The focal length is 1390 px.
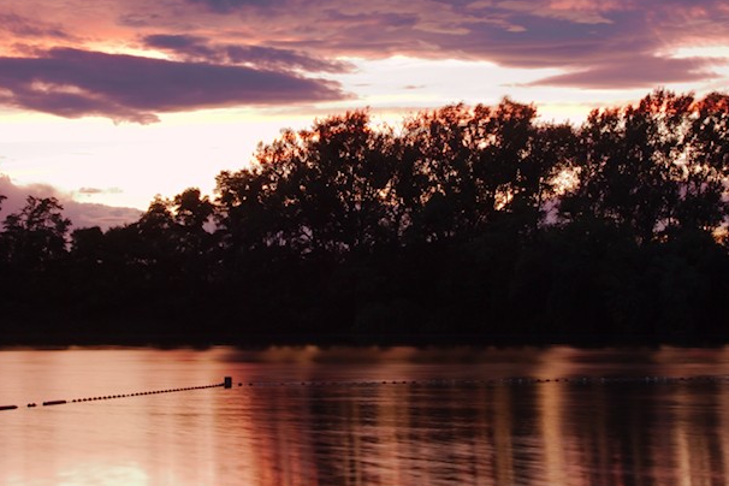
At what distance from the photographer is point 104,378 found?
139ft

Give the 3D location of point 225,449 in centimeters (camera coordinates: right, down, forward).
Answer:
(-206, 305, 2074)

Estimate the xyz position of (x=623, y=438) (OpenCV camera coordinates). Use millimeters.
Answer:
(4069, 3063, 21933)

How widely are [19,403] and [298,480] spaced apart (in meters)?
15.7

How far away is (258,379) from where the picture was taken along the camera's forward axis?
138 feet

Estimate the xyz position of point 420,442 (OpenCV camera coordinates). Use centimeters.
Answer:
(87, 310, 2179)

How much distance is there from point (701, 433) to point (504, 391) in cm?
1286

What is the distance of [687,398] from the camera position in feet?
104

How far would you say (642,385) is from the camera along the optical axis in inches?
1476

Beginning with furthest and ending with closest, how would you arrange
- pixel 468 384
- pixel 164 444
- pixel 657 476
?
pixel 468 384, pixel 164 444, pixel 657 476

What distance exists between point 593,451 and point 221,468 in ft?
17.7

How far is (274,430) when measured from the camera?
24.1m

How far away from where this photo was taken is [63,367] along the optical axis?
165ft

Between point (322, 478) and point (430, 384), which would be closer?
point (322, 478)

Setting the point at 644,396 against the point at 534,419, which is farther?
the point at 644,396

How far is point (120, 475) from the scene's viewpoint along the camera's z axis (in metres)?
17.5

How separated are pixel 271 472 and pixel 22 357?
45.5 m

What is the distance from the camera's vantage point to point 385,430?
2403cm

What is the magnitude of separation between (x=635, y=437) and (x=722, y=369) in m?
25.9

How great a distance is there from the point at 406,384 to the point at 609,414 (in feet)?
41.0

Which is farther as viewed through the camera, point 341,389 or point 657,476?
point 341,389

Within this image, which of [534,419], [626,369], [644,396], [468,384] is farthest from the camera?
[626,369]

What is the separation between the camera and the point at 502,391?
35408mm
